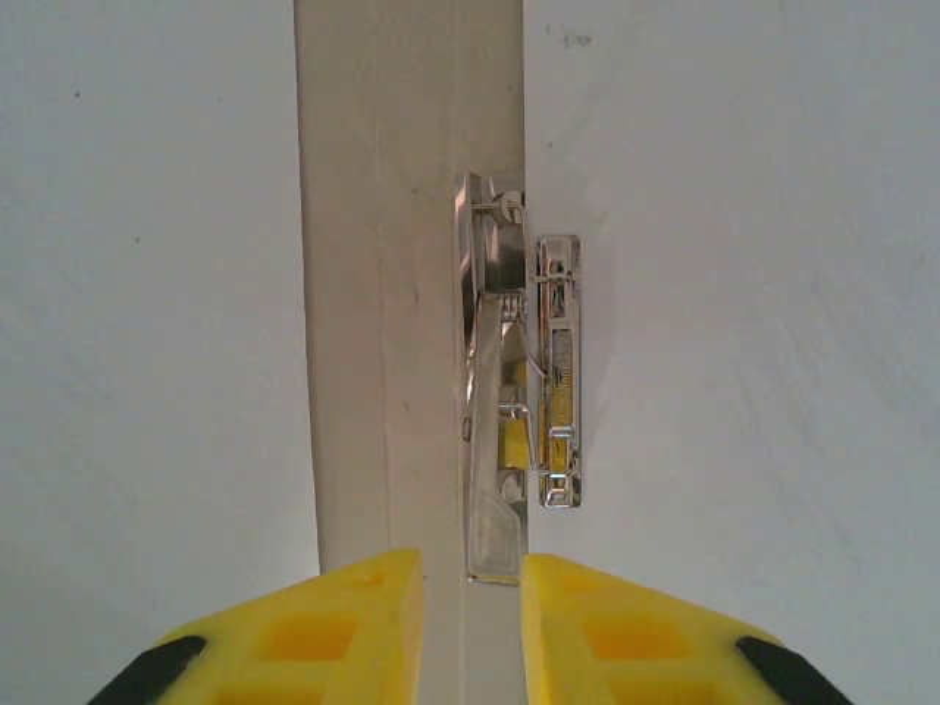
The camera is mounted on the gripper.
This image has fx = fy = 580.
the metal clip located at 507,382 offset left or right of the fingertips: Right by 0.008 metres
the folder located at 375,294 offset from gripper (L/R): Left by 0.026 metres
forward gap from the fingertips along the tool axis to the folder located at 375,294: 0.073 metres
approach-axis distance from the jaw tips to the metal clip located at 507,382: 0.064 metres
